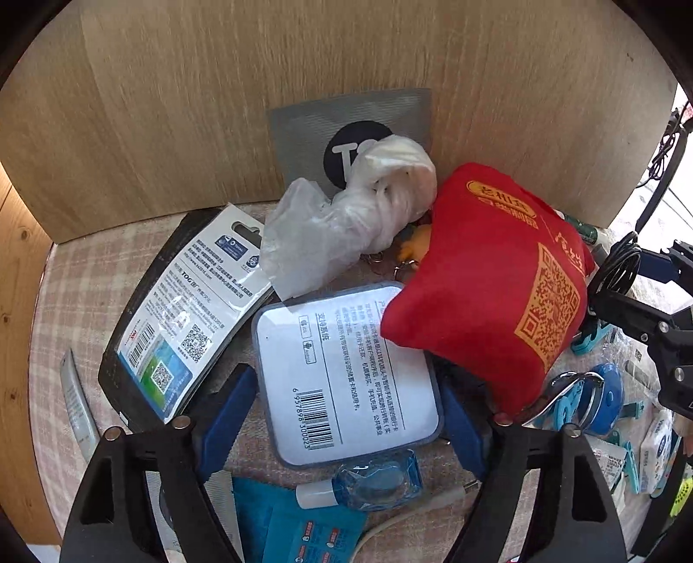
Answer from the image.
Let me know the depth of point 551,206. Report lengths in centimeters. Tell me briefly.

14.0 centimetres, roughly.

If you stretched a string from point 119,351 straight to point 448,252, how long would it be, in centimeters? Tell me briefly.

Best guess: 16.2 centimetres.

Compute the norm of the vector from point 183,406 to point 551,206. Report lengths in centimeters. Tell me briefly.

approx 25.3 centimetres

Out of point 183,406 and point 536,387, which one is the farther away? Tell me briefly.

Point 183,406, I'd say.

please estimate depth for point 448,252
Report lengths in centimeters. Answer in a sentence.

I'd estimate 7.9 centimetres.

